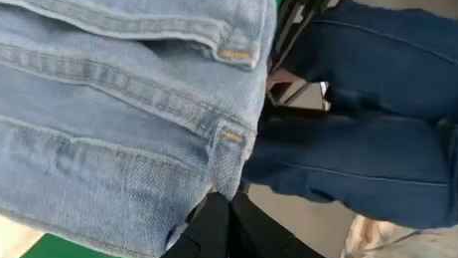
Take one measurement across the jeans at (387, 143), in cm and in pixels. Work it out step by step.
Physical size ≈ 39.9 cm
Edges: (368, 216), (423, 11)
Size in the image = √((423 - 368)² + (216 - 11)²) = 212 px
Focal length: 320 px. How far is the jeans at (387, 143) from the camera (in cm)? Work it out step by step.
Depth = focal length × physical size / size in the image = 320 × 39.9 / 212 = 60.2 cm
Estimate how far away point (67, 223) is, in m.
0.145
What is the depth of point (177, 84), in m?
0.139
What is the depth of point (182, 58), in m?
0.143
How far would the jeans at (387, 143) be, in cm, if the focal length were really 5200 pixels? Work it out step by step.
Depth = focal length × physical size / size in the image = 5200 × 39.9 / 212 = 978.7 cm
